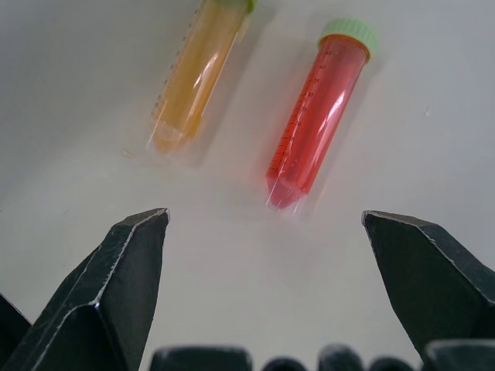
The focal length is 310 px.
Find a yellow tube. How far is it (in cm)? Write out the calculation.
Location: (197, 73)
Opposite edges: (176, 61), (217, 80)
Size in pixels = √((217 − 176)² + (80 − 61)²) = 45 px
True size ≈ 2.8 cm
Depth = focal length × true size ÷ size in pixels = 310 × 2.8 ÷ 45 = 19.3 cm
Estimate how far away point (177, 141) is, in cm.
19.1
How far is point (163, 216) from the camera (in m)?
0.100
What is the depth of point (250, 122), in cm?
20.8
